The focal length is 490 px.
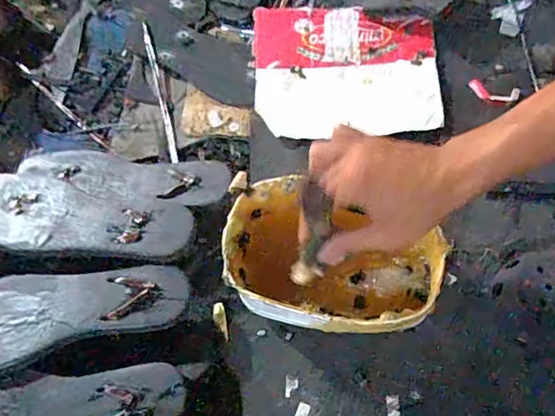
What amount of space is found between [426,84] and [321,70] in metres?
0.13

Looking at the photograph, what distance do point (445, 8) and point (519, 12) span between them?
0.338 ft

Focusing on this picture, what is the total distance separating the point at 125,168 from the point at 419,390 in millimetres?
396

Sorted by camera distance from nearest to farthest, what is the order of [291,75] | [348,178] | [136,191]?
[348,178]
[136,191]
[291,75]

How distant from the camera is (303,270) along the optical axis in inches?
17.30

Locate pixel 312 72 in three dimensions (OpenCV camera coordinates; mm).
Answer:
(47, -168, 634)

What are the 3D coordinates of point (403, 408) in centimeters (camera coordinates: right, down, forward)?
(12.4, 19.7, 45.6)

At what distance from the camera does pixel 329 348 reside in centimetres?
49.1

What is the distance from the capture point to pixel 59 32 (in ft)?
2.30

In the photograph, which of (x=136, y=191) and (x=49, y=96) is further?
(x=49, y=96)

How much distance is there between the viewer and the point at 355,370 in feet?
1.57

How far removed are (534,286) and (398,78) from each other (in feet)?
0.98

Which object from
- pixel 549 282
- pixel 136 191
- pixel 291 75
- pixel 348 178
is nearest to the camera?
pixel 348 178

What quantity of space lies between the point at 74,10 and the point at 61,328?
453 millimetres

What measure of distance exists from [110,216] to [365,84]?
0.33 meters

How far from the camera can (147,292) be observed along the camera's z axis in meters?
0.47

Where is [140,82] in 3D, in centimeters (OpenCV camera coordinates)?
(-16.8, -15.4, 65.5)

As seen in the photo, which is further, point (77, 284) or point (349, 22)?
point (349, 22)

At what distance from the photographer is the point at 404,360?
1.562ft

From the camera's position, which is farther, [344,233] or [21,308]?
[21,308]

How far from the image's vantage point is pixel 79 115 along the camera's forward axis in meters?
0.65

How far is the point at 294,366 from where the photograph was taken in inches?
19.00

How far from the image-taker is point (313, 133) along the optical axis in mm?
587
